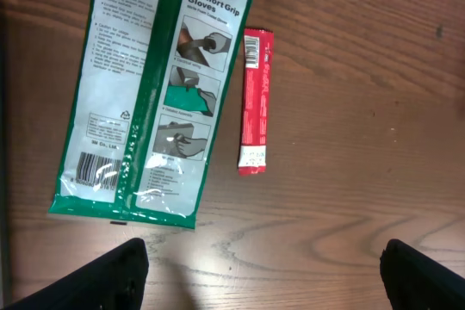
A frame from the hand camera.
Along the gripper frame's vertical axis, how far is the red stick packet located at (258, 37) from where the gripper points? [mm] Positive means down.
-55
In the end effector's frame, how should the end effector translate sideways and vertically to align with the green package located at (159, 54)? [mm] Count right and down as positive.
(-96, -42)
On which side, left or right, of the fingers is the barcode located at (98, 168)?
left
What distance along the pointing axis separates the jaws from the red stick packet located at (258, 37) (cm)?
24.7
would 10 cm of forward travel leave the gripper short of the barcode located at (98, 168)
yes
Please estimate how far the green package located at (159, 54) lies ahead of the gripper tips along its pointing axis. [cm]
20.4
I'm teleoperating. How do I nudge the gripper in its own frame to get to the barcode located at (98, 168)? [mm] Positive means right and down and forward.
(-155, 55, 161)
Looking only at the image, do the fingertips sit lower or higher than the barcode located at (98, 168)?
lower
